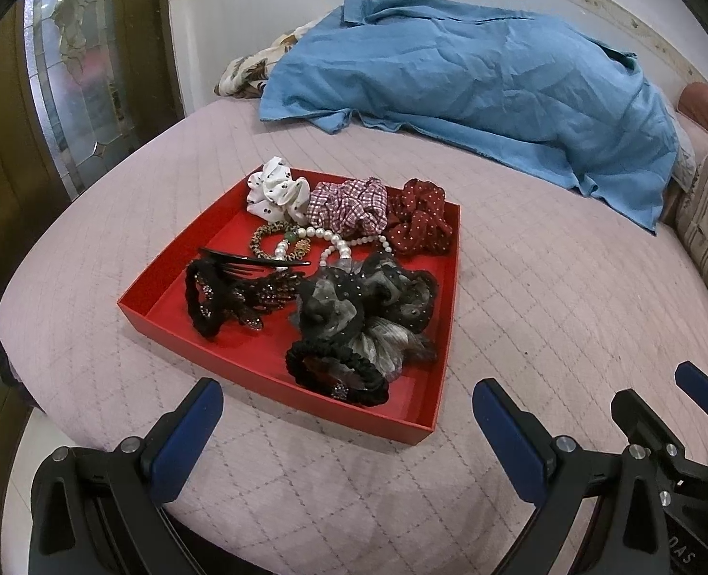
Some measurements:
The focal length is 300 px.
Which is further into the scene, the spot at pixel [402, 385] or the spot at pixel [298, 497]?
the spot at pixel [402, 385]
Tell me how far it is between the spot at pixel [402, 385] and the spot at pixel [359, 327]. No need to be exact.
about 0.05m
what is distance of the spot at pixel [208, 148] to the camera
No need to be exact.
about 0.45m
Between the spot at pixel [359, 327] and the spot at pixel [173, 142], what's closest to the camera?
the spot at pixel [359, 327]
Give the depth of the spot at pixel [373, 471] relative to the camera. No need to be exact.
about 0.15m
